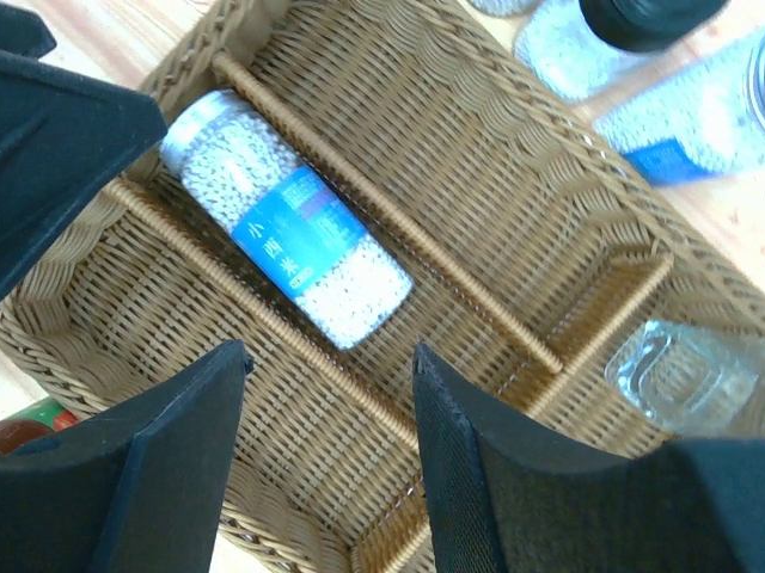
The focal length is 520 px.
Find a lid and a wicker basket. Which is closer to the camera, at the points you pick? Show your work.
Lid: at (220, 100), depth: about 26.6 cm
Wicker basket: at (548, 253), depth: about 33.3 cm
Compare the depths: 26.6 < 33.3
Closer to the camera: lid
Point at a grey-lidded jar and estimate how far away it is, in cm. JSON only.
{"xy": [607, 26], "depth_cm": 24.0}
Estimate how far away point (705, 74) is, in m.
0.227
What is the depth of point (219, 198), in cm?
27.3
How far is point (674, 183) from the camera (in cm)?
28.1
